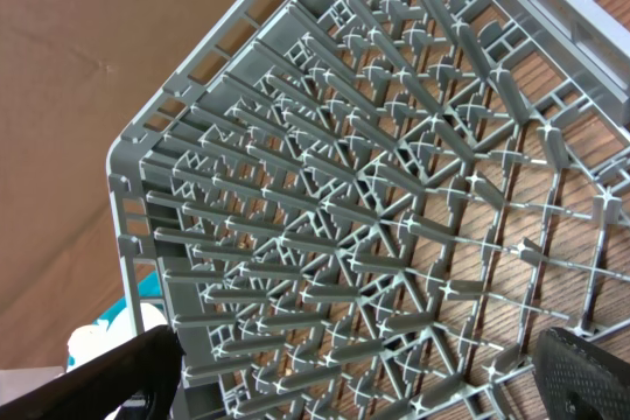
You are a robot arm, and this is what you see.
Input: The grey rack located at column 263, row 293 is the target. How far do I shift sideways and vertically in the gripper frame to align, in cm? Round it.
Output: left by 10 cm, down by 18 cm
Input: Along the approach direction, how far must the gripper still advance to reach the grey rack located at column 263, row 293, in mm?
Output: about 264 mm
